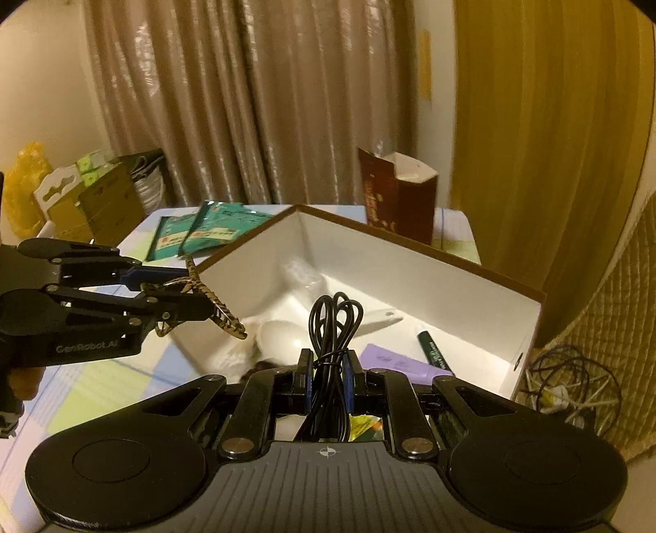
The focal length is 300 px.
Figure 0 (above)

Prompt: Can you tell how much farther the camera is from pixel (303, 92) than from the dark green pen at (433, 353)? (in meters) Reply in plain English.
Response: Relative to the camera, pixel (303, 92) is deeper than the dark green pen at (433, 353) by 0.820 metres.

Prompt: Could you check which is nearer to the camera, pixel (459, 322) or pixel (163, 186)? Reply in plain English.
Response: The nearer to the camera, of pixel (459, 322) and pixel (163, 186), is pixel (459, 322).

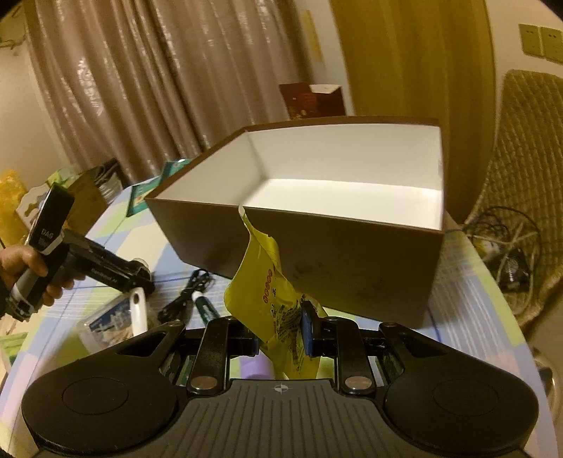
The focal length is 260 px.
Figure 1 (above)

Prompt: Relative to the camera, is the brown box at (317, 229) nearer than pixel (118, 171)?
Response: yes

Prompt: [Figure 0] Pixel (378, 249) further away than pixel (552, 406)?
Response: no

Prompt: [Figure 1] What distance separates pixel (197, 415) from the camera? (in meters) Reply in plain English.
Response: Pixel (197, 415) lies at roughly 0.044 metres from the camera.

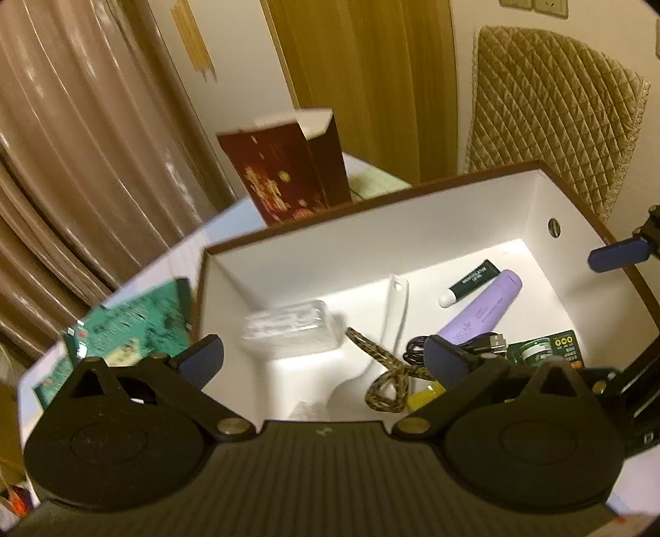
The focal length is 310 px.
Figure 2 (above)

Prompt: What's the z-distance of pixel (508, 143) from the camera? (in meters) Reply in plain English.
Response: The camera's distance to pixel (508, 143) comes out to 0.652 metres.

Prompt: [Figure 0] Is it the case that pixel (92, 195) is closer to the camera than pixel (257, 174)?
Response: yes

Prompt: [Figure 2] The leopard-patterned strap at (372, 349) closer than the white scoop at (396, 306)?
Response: yes

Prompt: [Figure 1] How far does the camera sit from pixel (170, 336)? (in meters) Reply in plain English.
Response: The depth of pixel (170, 336) is 0.076 metres.

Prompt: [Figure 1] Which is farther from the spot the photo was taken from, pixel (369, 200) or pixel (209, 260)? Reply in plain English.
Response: Between pixel (369, 200) and pixel (209, 260), the object deeper in the scene is pixel (369, 200).

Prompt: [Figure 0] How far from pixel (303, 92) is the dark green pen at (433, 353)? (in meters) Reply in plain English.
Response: The dark green pen at (433, 353) and pixel (303, 92) are 1.272 metres apart.

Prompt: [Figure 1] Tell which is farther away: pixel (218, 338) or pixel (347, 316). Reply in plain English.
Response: When pixel (218, 338) and pixel (347, 316) are compared by camera distance, the farther is pixel (347, 316).

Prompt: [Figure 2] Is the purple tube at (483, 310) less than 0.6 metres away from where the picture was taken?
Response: yes

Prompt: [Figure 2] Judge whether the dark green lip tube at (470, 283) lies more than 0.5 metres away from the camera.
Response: no

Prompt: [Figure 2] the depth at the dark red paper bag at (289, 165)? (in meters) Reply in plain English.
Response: The dark red paper bag at (289, 165) is at a depth of 0.329 metres.

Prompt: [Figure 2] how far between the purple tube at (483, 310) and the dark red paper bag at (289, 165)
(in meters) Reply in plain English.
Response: Straight-line distance, the purple tube at (483, 310) to the dark red paper bag at (289, 165): 0.258 metres.

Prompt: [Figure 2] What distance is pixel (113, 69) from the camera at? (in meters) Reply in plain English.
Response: The distance from the camera to pixel (113, 69) is 0.775 metres.

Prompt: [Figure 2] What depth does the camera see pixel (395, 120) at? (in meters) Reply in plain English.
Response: Pixel (395, 120) is at a depth of 0.671 metres.

